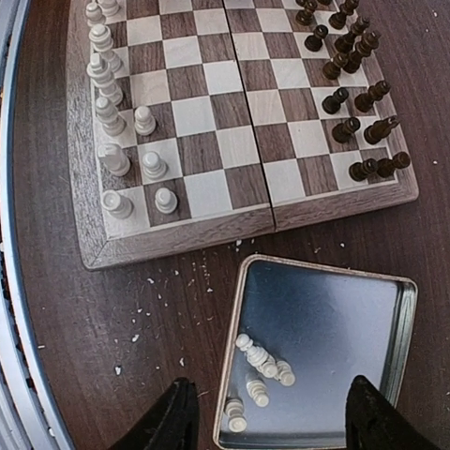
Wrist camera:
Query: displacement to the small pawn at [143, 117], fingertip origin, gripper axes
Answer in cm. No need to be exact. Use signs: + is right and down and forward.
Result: -8, -7, +14
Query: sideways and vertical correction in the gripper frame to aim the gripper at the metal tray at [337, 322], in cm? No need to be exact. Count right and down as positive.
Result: +6, +10
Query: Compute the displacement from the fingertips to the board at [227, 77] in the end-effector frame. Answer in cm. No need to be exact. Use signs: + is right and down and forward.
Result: -3, -10, +20
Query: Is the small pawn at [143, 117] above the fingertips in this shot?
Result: yes
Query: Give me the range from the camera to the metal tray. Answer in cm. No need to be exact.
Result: 26
